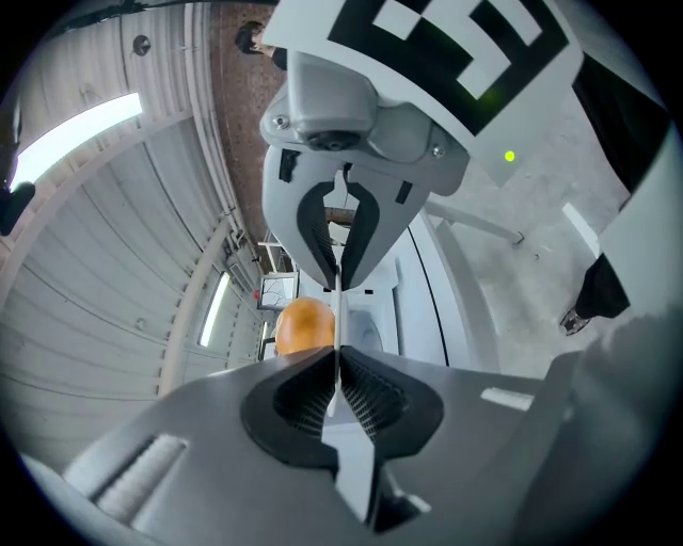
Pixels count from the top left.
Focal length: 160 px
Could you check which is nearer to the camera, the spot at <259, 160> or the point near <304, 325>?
The point near <304, 325> is the nearer one.
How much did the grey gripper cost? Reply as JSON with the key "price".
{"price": "can't tell from the photo"}
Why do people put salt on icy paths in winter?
To melt the ice
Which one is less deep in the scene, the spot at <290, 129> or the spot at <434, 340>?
The spot at <290, 129> is the nearer one.
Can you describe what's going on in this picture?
A fisheye view shows a grey gripper with black ridged pads closed around a thin pale strip, with a rounded orange object beyond it in a room with corrugated white walls and bright strip lights.
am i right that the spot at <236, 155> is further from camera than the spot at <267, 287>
yes
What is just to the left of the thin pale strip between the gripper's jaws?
A rounded orange object
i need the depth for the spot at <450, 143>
It's roughly 7.2 cm from the lens.
